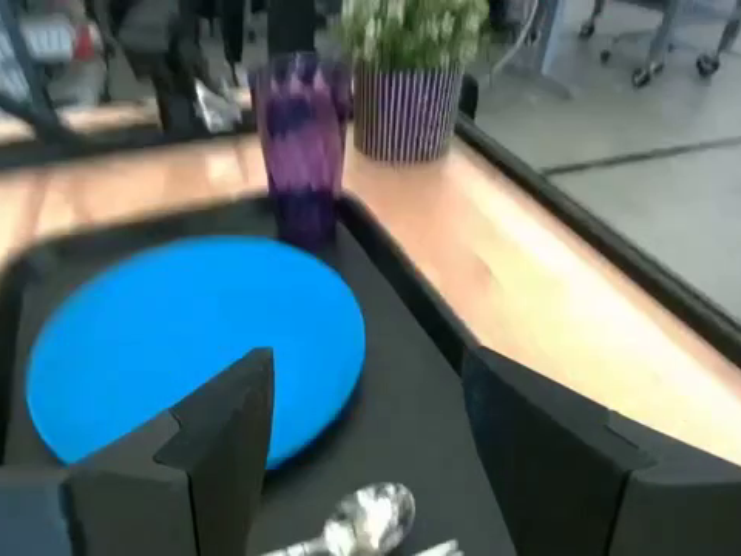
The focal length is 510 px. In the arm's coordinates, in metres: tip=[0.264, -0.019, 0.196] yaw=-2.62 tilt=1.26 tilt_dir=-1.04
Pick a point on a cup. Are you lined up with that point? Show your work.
Cup: at (301, 85)
Going straight down, the gripper lands: below the image
Offset right in the image: about -0.026 m
Offset up in the image: about 0.356 m
Image right, in the arm's axes = (cos(yaw), sin(yaw)) = (cos(-2.62), sin(-2.62)) = (-0.867, -0.498)
Image up, in the arm's axes = (-sin(yaw), cos(yaw)) = (0.498, -0.867)
Move = offset right * image right + offset up * image up = -0.026 * (-0.867, -0.498) + 0.356 * (0.498, -0.867) = (0.200, -0.296) m
Goal = tip + move = (0.264, -0.019) + (0.200, -0.296) = (0.464, -0.315) m
Distance to move = sqrt(0.200^2 + (-0.296)^2) = 0.357 m
Lined up (within 0.02 m)? 0.357 >= 0.02, so no
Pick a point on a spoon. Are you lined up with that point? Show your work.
Spoon: at (369, 522)
Going straight down, the gripper lands: below the image
Offset right in the image: about 0.008 m
Offset up in the image: about 0.059 m
Image right, in the arm's axes = (cos(yaw), sin(yaw)) = (cos(-2.62), sin(-2.62)) = (-0.867, -0.498)
Image up, in the arm's axes = (-sin(yaw), cos(yaw)) = (0.498, -0.867)
Move = offset right * image right + offset up * image up = 0.008 * (-0.867, -0.498) + 0.059 * (0.498, -0.867) = (0.022, -0.055) m
Goal = tip + move = (0.264, -0.019) + (0.022, -0.055) = (0.286, -0.074) m
Distance to move = sqrt(0.022^2 + (-0.055)^2) = 0.059 m
Lined up (within 0.02 m)? 0.059 >= 0.02, so no
